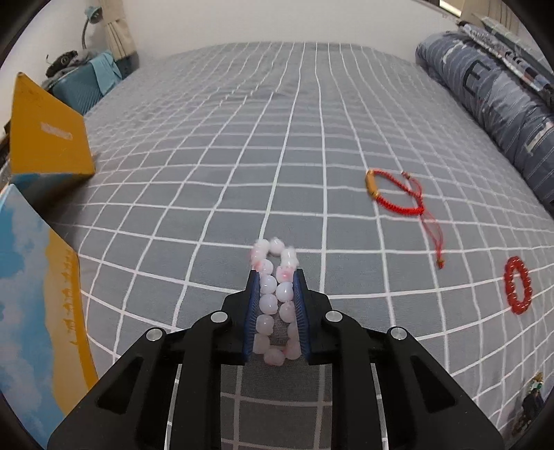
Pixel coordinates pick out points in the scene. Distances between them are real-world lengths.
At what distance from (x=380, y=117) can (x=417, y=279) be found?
337 millimetres

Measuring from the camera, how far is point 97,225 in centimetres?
18.0

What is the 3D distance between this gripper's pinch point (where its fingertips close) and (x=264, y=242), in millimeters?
29

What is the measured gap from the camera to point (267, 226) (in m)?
0.177

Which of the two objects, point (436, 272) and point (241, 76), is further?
point (241, 76)

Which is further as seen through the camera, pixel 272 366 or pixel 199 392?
pixel 272 366

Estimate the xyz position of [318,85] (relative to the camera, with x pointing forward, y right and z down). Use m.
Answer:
(0.435, 0.106, -0.353)

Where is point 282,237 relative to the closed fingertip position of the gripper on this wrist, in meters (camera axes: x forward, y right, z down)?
(0.039, 0.005, -0.027)

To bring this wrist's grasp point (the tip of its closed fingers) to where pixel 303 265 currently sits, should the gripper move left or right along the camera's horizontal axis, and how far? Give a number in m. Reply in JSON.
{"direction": "right", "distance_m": 0.020}

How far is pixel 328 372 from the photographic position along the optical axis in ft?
0.348

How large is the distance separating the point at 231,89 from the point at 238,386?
0.543 metres

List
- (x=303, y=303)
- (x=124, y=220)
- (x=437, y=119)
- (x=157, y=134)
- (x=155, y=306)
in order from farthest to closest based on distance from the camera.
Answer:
1. (x=437, y=119)
2. (x=157, y=134)
3. (x=124, y=220)
4. (x=155, y=306)
5. (x=303, y=303)

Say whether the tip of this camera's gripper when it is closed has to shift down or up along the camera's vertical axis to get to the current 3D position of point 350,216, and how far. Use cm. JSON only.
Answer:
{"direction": "up", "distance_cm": 4.5}

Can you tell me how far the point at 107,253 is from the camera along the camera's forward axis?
0.159 metres

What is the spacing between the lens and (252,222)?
0.181 meters

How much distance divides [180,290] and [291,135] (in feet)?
0.776

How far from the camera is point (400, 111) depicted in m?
0.367

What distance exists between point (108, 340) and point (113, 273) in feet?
0.201

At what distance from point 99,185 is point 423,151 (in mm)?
497

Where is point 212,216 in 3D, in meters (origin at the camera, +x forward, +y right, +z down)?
(0.186, -0.057, -0.010)

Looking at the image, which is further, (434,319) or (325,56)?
(325,56)

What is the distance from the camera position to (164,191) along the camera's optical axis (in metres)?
0.210

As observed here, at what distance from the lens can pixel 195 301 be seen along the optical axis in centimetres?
13.7

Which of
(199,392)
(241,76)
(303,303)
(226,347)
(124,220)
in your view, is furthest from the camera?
(241,76)

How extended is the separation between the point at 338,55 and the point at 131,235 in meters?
0.862

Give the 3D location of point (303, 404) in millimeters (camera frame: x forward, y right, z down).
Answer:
(94, 17, 106)

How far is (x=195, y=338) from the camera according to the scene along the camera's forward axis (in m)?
0.062
